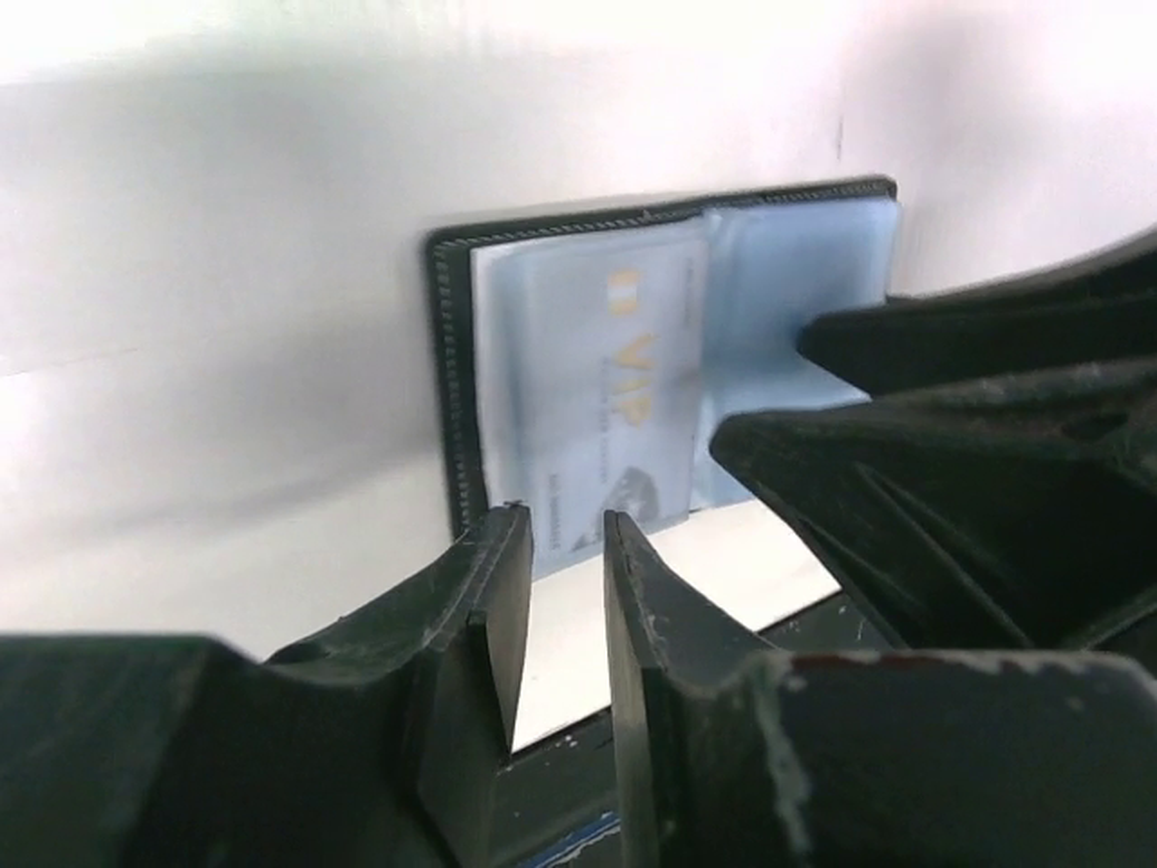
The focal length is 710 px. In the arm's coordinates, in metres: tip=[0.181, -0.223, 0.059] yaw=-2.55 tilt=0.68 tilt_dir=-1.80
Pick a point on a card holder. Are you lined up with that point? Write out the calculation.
Card holder: pixel (601, 335)
Going straight down, the gripper lands at: (466, 435)
Error right in the picture ≈ 0.038 m
Error up in the picture ≈ 0.024 m
Picture right, in the arm's axes = (cos(yaw), sin(yaw)) = (cos(-2.55), sin(-2.55)) = (-0.830, -0.558)
Picture up, in the arm's axes = (-sin(yaw), cos(yaw)) = (0.558, -0.830)
Move = error right * picture right + error up * picture up = 0.038 * (-0.830, -0.558) + 0.024 * (0.558, -0.830) = (-0.018, -0.041) m
Goal = tip + move = (0.181, -0.223) + (-0.018, -0.041) = (0.163, -0.264) m
Length of the move = sqrt((-0.018)^2 + (-0.041)^2) = 0.045 m
Lined up (within 0.02 m)? 0.045 >= 0.02, so no
